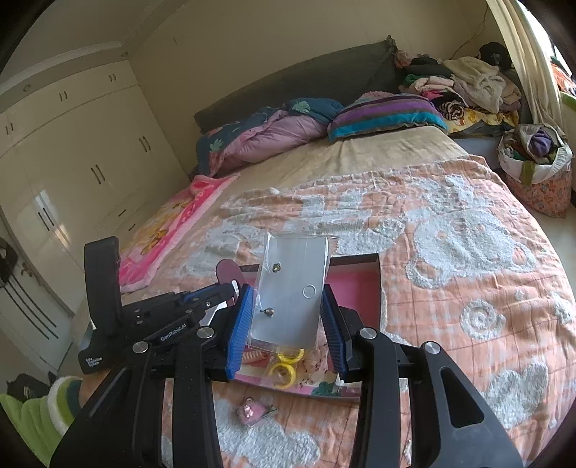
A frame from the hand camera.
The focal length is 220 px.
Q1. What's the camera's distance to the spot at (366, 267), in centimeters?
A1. The depth is 34.9 cm.

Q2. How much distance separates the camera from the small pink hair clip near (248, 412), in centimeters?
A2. 21.2 cm, roughly.

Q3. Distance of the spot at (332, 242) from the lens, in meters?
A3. Roughly 0.459 m from the viewpoint.

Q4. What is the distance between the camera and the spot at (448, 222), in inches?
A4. About 14.0 in from the camera.

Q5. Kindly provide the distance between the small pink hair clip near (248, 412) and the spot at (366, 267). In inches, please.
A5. The distance is about 11.2 in.

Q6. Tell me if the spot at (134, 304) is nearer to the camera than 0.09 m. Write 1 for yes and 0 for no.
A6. 0

